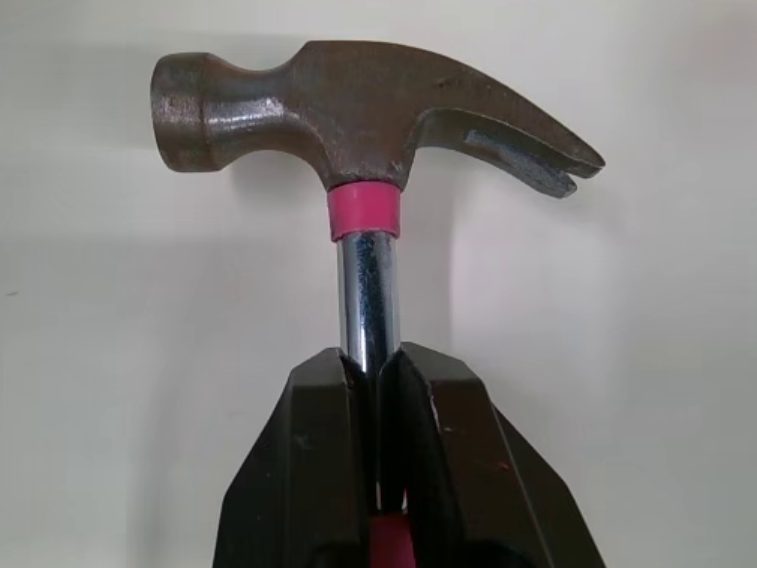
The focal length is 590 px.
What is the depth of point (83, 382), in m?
0.116
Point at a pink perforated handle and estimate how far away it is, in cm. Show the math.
Position in the image: (363, 206)
Opposite edges: (330, 212), (399, 207)
Size in the image = √((399 − 330)² + (212 − 207)²) = 69 px
Physical size ≈ 1.2 cm
Distance from the camera = focal length × physical size ÷ size in the image = 590 × 1.2 ÷ 69 = 10.3 cm
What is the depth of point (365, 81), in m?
0.102
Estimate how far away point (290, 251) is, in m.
0.121
